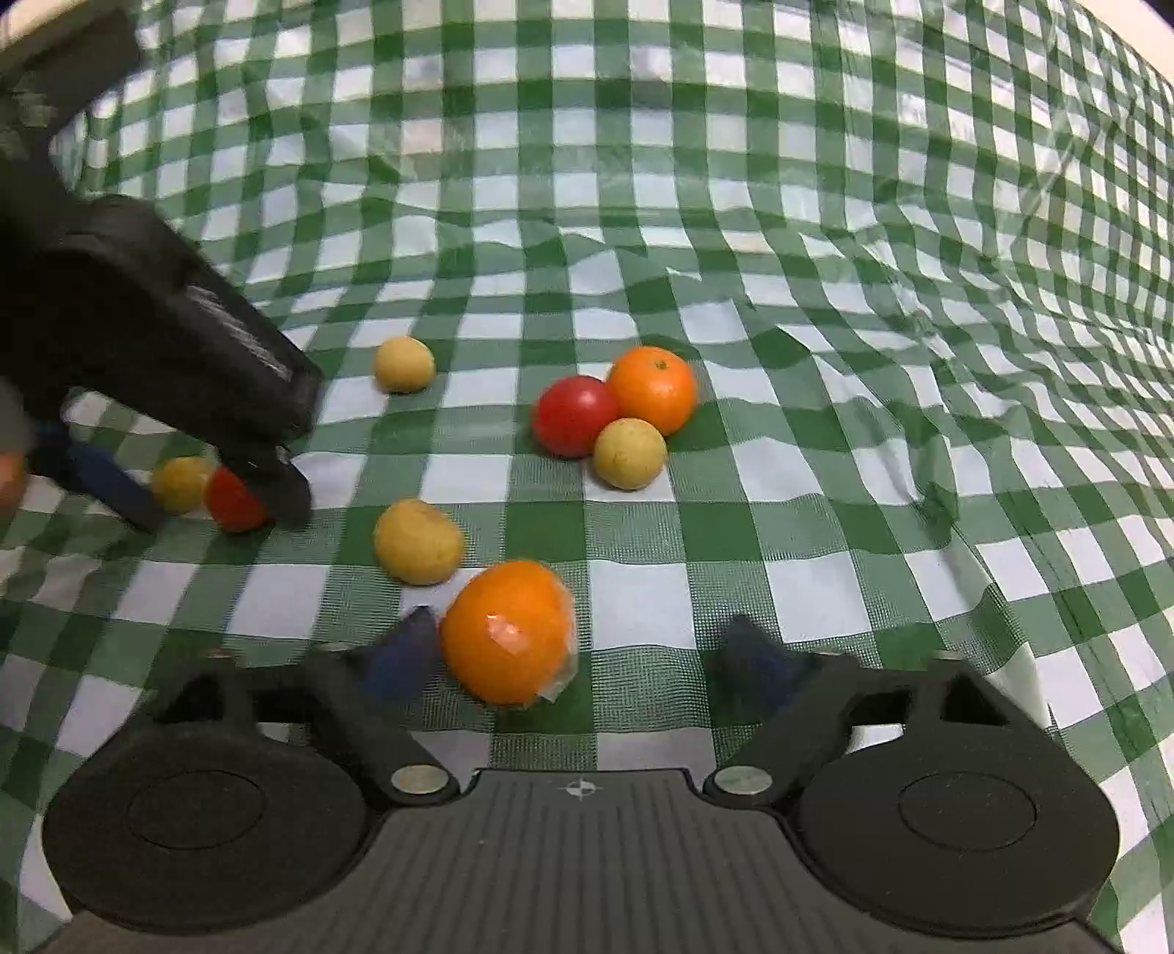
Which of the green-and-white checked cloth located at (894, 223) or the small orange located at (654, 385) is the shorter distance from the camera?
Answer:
The small orange is closest.
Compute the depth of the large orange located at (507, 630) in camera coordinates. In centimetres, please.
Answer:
Roughly 13.0 cm.
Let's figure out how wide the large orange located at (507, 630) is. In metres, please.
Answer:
That'd be about 0.038 m.
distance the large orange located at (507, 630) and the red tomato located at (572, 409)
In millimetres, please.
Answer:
roughly 99 mm
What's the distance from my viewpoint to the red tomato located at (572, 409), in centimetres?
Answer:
Maybe 20.3 cm.
